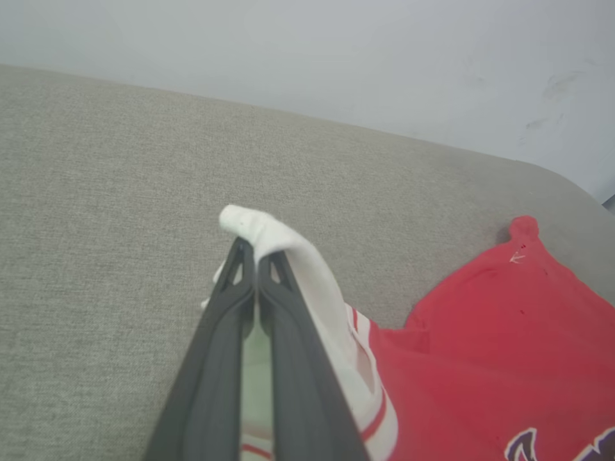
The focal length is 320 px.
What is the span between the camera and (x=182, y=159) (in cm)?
27.2

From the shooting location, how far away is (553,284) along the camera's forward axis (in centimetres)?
31.3

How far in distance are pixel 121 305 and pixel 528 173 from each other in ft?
1.956

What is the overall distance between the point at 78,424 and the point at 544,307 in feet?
1.135

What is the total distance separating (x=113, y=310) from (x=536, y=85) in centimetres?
85.0

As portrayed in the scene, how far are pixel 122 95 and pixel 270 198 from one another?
22.6cm

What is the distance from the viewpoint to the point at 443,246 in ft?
1.002

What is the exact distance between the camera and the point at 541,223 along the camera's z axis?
16.07 inches

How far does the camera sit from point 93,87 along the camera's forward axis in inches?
12.74

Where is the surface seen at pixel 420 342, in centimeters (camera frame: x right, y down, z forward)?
(7.5, 7.4, 22.1)

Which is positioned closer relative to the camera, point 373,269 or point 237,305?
point 237,305

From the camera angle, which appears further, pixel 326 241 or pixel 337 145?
pixel 337 145

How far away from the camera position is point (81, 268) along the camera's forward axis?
0.571ft

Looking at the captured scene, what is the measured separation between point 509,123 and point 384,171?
54.1 centimetres

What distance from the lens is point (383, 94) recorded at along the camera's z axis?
0.615 meters

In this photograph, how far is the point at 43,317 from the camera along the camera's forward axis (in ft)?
0.492

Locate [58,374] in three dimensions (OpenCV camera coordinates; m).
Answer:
(-0.121, 0.071, 0.138)

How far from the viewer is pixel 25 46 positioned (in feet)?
1.347

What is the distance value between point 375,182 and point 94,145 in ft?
0.908

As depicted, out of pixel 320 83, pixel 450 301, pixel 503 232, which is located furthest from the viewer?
pixel 320 83

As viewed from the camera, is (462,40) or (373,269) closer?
(373,269)

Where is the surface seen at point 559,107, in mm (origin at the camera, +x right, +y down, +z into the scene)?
(557, -274, 733)

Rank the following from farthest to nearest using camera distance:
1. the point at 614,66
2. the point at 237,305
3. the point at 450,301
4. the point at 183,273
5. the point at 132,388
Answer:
the point at 614,66, the point at 450,301, the point at 183,273, the point at 132,388, the point at 237,305
